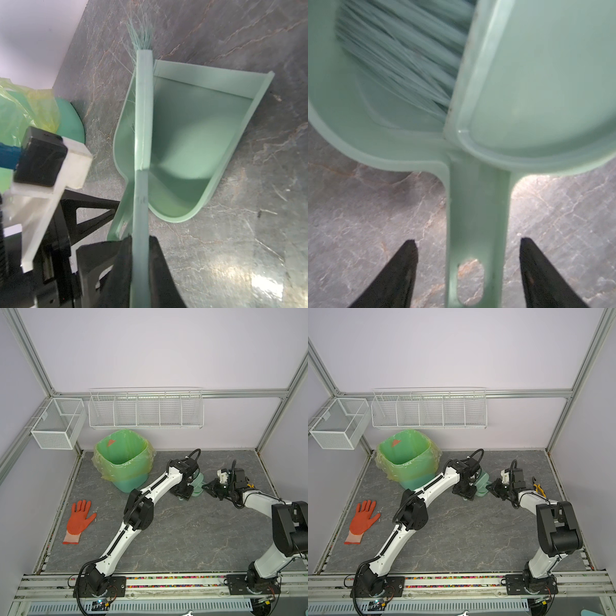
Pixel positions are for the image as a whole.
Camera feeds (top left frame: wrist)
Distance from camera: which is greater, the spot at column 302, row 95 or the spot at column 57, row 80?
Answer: spot at column 57, row 80
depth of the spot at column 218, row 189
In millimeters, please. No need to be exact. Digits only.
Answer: 153
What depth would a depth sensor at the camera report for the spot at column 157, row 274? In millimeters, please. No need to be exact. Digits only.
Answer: 69
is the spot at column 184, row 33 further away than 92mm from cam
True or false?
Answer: true
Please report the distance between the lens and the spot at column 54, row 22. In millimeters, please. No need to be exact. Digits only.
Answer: 360
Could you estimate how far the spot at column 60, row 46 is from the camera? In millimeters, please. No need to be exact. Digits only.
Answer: 421
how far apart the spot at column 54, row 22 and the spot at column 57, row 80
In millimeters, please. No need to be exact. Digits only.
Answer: 202
